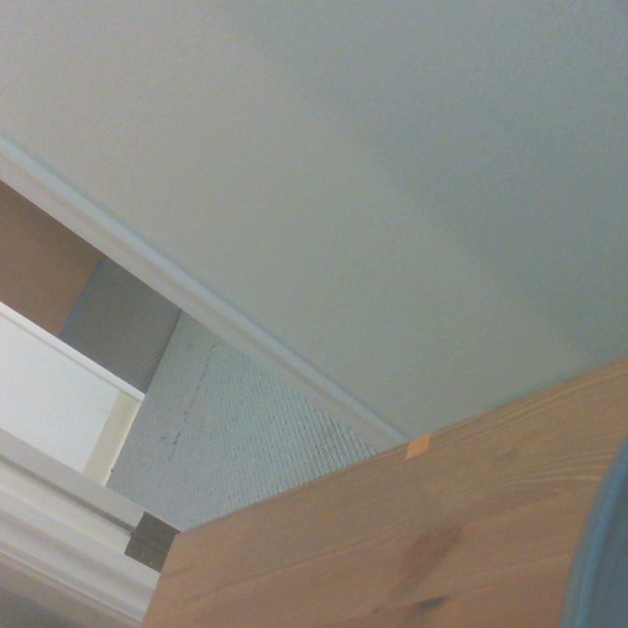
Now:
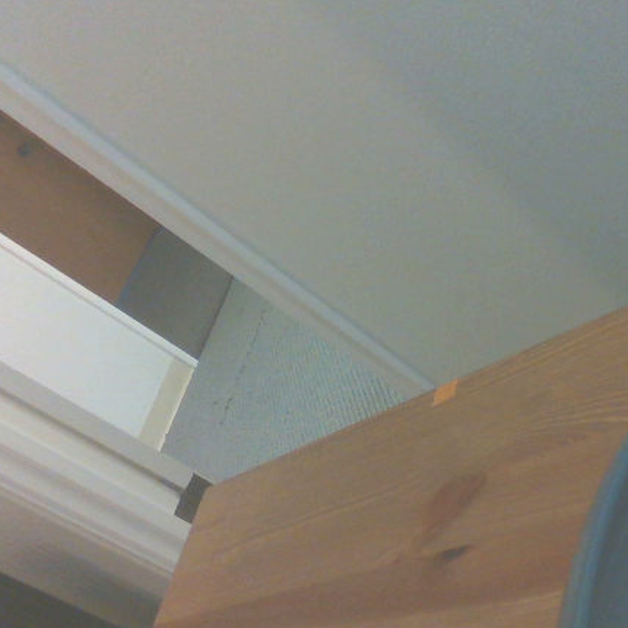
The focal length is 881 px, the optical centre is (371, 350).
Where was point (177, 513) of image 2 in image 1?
[127, 552]
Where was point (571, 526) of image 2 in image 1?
[545, 579]
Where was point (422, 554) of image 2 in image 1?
[401, 604]
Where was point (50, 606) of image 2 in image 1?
out of view
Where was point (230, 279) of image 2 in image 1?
[179, 314]
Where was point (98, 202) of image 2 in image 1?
[43, 232]
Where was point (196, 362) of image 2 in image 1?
[143, 396]
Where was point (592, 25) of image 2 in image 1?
[551, 100]
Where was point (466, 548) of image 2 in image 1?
[444, 599]
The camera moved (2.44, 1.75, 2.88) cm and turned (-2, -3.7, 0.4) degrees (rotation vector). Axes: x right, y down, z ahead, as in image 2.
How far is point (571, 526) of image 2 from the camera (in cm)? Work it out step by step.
Match in image 1: (545, 579)
Lens distortion: small
Without the rotation = (545, 579) rotated by (2, 3.7, -0.4) degrees = (605, 548)
Disparity in x = 605 − 571 = 34 px
Pixels from centre = 605 − 371 = 234 px
Depth = (focal length × move right − pixels from centre × move ahead) / disparity = (881 × 2.44 − 234 × 2.88) / 34 = (2149.64 − 673.92) / 34 = 1475.72 / 34 = 43.4 cm
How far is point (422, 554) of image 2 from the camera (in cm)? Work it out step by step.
Match in image 1: (401, 604)
Lens distortion: small
Without the rotation = (401, 604) rotated by (2, 3.7, -0.4) degrees = (459, 572)
Disparity in x = 459 − 422 = 37 px
Pixels from centre = 459 − 371 = 88 px
Depth = (focal length × move right − pixels from centre × move ahead) / disparity = (881 × 2.44 − 88 × 2.88) / 37 = (2149.64 − 253.44) / 37 = 1896.2 / 37 = 51.2 cm
